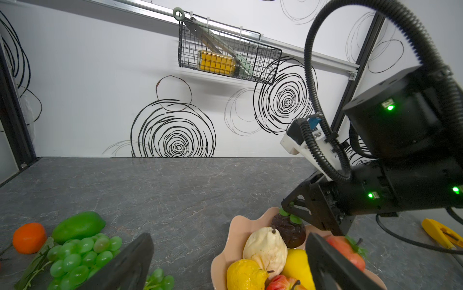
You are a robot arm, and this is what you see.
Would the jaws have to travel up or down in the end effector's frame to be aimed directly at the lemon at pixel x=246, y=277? down
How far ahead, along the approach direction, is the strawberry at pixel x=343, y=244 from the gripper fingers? ~10 cm
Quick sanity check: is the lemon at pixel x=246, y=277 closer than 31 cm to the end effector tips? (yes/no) yes
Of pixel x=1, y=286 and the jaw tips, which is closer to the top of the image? the jaw tips
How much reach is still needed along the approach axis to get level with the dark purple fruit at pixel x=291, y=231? ~13 cm
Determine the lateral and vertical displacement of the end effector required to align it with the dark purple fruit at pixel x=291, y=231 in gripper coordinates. right 11 cm / down 16 cm
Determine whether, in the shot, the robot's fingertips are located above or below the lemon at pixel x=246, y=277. above
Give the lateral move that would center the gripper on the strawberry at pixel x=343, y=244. right 18 cm
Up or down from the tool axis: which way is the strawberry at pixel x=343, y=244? down
